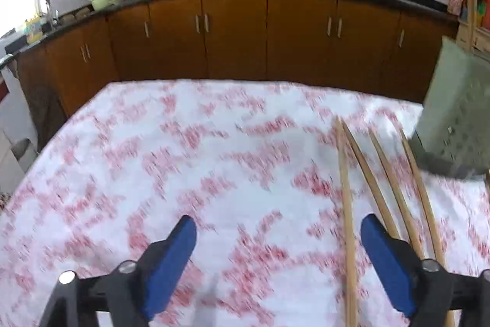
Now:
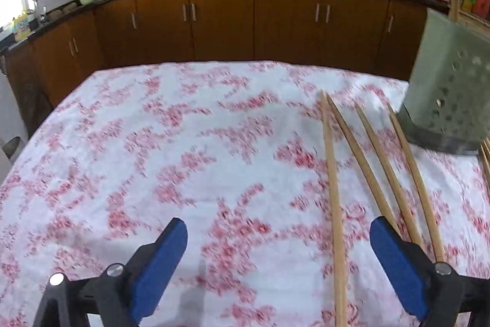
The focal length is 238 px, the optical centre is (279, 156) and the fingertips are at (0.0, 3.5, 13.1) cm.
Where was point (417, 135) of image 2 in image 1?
[428, 162]
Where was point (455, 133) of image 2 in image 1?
[465, 161]
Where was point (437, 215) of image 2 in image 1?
[443, 242]
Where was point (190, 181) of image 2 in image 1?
[210, 207]
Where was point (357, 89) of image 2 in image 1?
[371, 114]
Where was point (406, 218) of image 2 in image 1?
[415, 246]
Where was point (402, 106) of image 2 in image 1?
[415, 132]
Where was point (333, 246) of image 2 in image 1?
[346, 272]
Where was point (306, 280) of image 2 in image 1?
[320, 303]
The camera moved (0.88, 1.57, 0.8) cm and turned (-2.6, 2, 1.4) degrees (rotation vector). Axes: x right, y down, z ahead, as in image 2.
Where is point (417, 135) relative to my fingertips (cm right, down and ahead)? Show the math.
Match in image 1: (428, 162)
Lens distortion: too large to triangulate
Depth by eye ≈ 23.6 cm
Right of the camera ≈ 15.7 cm
Down from the camera ≈ -2.4 cm
From the fingertips = (right, down, depth) - fingertips = (15.7, -2.4, 23.6) - (0.0, 3.5, 13.1) = (15.7, -5.9, 10.5) cm
Would the fingertips close on that exact spot? no
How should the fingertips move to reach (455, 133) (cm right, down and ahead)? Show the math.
Match in image 1: (465, 161)
Lens distortion: too large to triangulate
Depth by eye ≈ 21.7 cm
Right of the camera ≈ 20.2 cm
Down from the camera ≈ -2.6 cm
From the fingertips = (right, down, depth) - fingertips = (20.2, -2.6, 21.7) - (0.0, 3.5, 13.1) = (20.2, -6.1, 8.6) cm
Would the fingertips close on that exact spot? no
